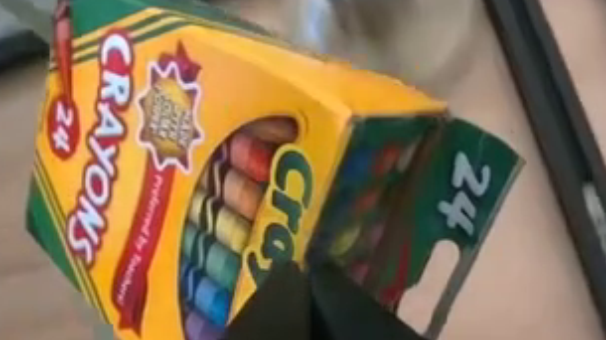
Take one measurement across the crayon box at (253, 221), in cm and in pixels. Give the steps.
Real span ≈ 9.2 cm
Endpoints: (37, 132), (408, 285)
Span in pixels = √((408 − 37)² + (285 − 132)²) = 401 px
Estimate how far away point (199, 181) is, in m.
0.122
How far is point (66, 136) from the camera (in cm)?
14.8
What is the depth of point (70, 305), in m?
0.347
